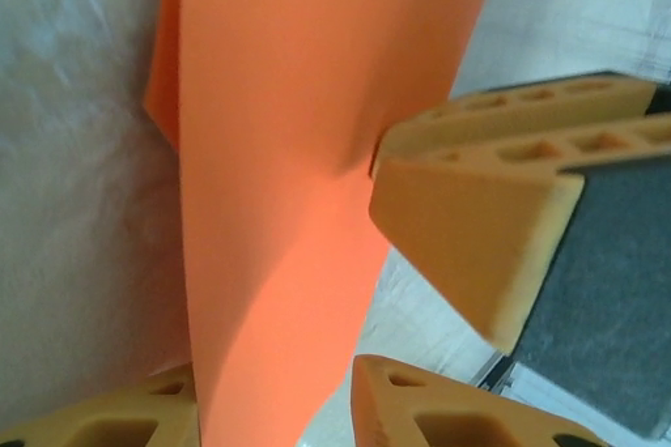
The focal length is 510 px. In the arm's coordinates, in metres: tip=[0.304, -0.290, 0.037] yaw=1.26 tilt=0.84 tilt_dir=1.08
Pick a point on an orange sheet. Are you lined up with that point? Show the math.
Orange sheet: at (322, 5)
Spot straight below the gripper: (227, 336)
Gap right in the picture ~ 0.027 m
Gap up in the picture ~ 0.059 m
Picture right, in the arm's axes = (cos(yaw), sin(yaw)) = (cos(1.26), sin(1.26)) = (0.306, 0.952)
Picture up, in the arm's axes = (-sin(yaw), cos(yaw)) = (-0.952, 0.306)
Move = gap right * picture right + gap up * picture up = 0.027 * (0.306, 0.952) + 0.059 * (-0.952, 0.306) = (-0.048, 0.044) m
New position = tip + move = (0.304, -0.290) + (-0.048, 0.044) = (0.256, -0.246) m
Distance to move = sqrt((-0.048)**2 + 0.044**2) = 0.065 m
Lined up (within 0.02 m)? 0.065 >= 0.02, so no
